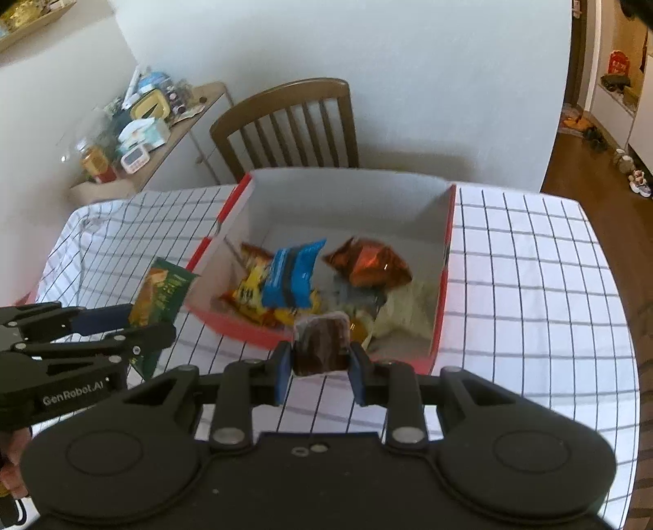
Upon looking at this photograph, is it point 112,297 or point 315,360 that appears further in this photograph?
point 112,297

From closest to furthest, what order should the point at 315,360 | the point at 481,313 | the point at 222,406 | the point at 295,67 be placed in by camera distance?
the point at 222,406 → the point at 315,360 → the point at 481,313 → the point at 295,67

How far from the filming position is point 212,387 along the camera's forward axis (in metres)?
0.084

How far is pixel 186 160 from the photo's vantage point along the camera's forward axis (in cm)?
81.8

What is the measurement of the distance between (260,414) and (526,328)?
330 mm

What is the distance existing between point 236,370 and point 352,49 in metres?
1.043

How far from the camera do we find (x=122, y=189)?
2.106 ft

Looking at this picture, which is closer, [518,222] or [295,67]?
[518,222]

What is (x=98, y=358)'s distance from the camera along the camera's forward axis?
109mm

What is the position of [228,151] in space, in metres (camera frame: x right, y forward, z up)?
(-0.281, 0.845, 0.385)

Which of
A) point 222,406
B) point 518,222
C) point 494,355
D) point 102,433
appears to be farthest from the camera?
point 518,222

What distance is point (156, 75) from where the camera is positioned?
834mm

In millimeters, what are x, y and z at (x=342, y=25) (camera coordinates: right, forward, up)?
(68, 707, 793)

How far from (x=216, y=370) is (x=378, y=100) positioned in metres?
1.001

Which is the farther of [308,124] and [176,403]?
[308,124]

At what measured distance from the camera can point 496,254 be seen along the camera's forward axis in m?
0.363

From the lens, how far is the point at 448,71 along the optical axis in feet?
2.518

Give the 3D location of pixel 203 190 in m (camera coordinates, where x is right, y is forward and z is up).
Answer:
(-0.248, 0.594, 0.185)

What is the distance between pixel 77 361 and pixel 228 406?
9.0 centimetres

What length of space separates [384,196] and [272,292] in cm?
17.9

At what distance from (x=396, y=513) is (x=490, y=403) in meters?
0.049

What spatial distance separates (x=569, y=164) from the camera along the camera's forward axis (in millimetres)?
1397

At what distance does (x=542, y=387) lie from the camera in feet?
0.845
